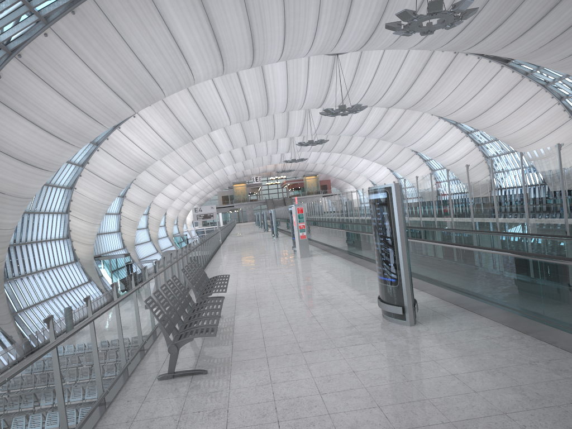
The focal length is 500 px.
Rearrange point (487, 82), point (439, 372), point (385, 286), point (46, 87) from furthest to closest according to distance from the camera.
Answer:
point (487, 82) → point (46, 87) → point (385, 286) → point (439, 372)

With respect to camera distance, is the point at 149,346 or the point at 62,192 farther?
the point at 62,192

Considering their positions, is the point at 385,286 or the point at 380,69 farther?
the point at 380,69

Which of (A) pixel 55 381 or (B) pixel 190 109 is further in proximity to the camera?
(B) pixel 190 109

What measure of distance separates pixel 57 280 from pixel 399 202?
127ft

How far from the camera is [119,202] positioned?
60.8m

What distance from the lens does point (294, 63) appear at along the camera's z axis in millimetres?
41782

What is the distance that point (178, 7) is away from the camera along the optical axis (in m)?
24.3

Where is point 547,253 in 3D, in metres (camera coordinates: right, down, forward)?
(3.83, 0.58, 7.27)

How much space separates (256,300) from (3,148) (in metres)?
22.0

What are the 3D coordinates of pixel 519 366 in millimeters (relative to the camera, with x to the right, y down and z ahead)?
(2170, 1413, 4598)

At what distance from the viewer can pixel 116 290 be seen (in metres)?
5.81

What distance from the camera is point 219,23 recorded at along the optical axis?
2596cm

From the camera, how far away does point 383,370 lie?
4.92 m

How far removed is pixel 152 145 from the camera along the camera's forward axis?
45.1m

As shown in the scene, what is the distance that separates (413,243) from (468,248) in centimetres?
237

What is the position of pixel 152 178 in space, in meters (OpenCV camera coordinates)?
(-16.91, -4.55, 62.60)

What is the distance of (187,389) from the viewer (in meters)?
5.01

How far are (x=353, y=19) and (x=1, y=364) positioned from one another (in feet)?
94.3

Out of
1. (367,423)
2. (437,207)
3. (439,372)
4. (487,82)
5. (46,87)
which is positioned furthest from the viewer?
(487,82)

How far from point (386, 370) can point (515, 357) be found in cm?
127

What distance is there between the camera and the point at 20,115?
24993 mm

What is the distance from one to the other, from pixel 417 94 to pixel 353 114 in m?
15.9
